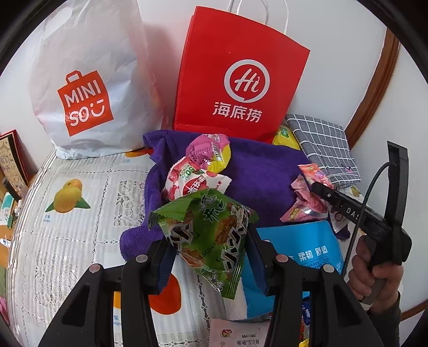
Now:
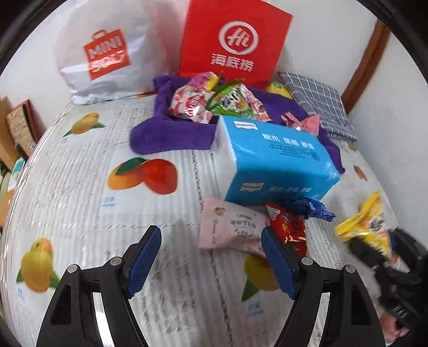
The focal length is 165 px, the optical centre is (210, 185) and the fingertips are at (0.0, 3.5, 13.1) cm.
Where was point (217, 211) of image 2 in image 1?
[223, 333]
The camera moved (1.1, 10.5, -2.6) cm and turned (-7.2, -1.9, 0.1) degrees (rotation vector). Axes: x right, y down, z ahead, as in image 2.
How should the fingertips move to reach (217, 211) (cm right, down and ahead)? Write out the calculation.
Match in image 1: (223, 333)
Lens distortion: too large to triangulate
Depth ~ 15.5 cm
Right of the camera = (x - centre x) * depth / focal length = (217 - 210) * 15.5 / 165 = 0.7 cm
Down from the camera = (y - centre y) * depth / focal length = (211 - 185) * 15.5 / 165 = 2.4 cm
From the fingertips = (right, down, depth) - fingertips = (0.7, 2.4, 15.5) - (0.0, 3.5, 13.1) = (0.7, -1.1, 2.4) cm
Would closing now pinch that exact spot? no
